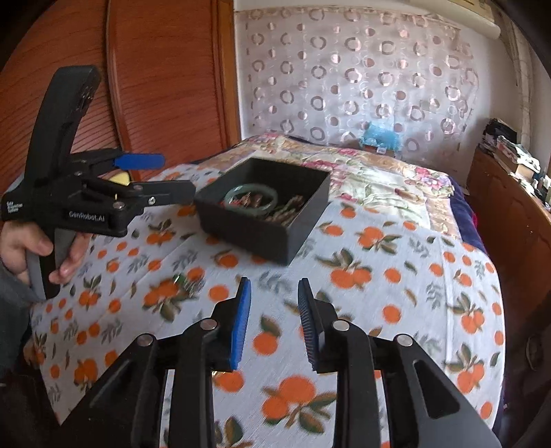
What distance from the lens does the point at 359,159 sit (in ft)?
3.838

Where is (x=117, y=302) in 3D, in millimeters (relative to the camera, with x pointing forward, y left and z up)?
(186, 182, -81)

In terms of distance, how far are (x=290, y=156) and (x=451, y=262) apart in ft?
3.771

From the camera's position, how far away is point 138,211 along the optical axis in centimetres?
11.1

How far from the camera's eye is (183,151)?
1.059 m

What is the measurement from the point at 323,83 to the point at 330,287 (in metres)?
2.036

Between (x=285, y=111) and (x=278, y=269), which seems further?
(x=285, y=111)

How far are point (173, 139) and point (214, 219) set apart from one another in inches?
39.16

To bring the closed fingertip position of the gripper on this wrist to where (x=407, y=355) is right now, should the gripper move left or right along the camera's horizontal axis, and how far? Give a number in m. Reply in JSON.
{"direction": "right", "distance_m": 0.046}

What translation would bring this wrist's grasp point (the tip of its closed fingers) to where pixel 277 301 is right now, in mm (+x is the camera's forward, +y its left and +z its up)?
(62, -1, -28)

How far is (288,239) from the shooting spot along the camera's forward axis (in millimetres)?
195

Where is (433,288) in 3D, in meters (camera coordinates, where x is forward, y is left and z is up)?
(0.181, -0.176, -0.063)

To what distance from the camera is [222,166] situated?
101.3 centimetres

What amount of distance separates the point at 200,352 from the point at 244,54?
2501 millimetres

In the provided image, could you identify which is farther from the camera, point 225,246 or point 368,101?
point 368,101

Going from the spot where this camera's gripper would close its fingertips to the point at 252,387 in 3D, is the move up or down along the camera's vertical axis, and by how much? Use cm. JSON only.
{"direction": "down", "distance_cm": 8.3}

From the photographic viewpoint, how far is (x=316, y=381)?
132mm

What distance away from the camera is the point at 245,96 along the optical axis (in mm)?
1977

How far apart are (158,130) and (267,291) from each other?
104.0cm

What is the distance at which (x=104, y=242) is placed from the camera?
0.266 m

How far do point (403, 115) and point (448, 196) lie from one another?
3.454 feet

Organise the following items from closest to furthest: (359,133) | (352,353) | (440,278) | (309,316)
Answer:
(352,353) → (309,316) → (440,278) → (359,133)

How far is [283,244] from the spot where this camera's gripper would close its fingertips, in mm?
75

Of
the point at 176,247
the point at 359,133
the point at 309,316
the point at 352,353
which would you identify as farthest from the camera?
the point at 359,133

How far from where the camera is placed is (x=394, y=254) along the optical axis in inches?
8.83

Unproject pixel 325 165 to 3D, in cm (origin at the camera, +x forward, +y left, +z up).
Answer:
(111.8, -28.5, 37.0)

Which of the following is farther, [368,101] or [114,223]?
[368,101]
